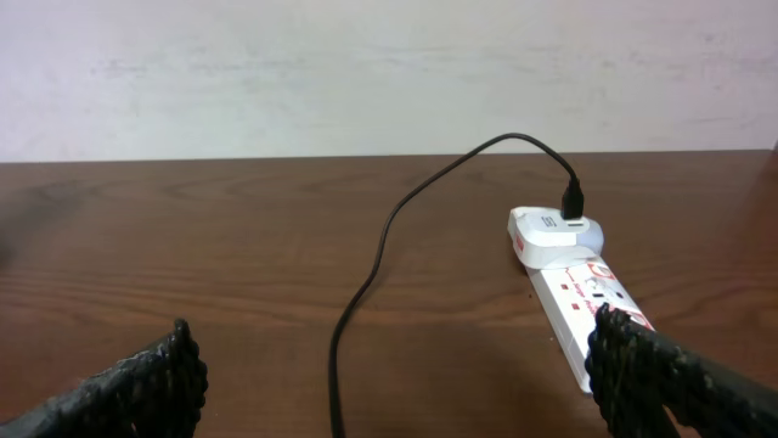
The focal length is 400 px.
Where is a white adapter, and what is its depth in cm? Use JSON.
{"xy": [557, 245], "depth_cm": 32.3}
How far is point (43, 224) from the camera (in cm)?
47.5
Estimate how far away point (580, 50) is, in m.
0.535
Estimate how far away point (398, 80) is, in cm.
56.1
